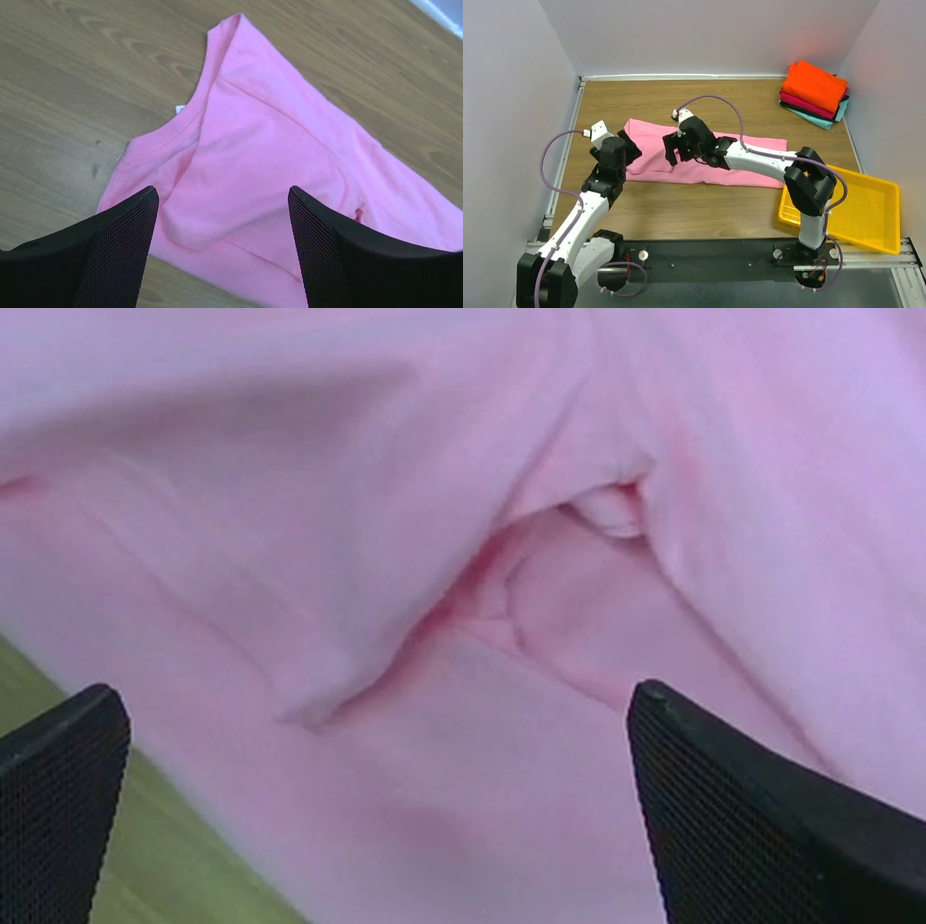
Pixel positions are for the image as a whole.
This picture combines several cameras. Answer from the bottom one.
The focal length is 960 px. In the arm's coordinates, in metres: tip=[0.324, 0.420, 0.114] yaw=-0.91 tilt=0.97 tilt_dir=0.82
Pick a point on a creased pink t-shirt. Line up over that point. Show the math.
Creased pink t-shirt: pixel (354, 357)
Spot straight below the gripper: (461, 687)
Gap right in the picture ≈ -0.022 m
Gap up in the picture ≈ 0.078 m
Picture right, in the arm's axes = (cos(yaw), sin(yaw)) = (cos(-0.91), sin(-0.91)) = (0.614, -0.790)
Picture up, in the arm's axes = (-sin(yaw), cos(yaw)) = (0.790, 0.614)
Move = gap right · picture right + gap up · picture up = -0.022 · (0.614, -0.790) + 0.078 · (0.790, 0.614) = (0.048, 0.065) m
Target = tip + move = (0.324, 0.420) + (0.048, 0.065) = (0.372, 0.485) m
Distance to move = √(0.048² + 0.065²) = 0.081 m
Lined up already (within 0.02 m)? 0.081 ≥ 0.02, so no
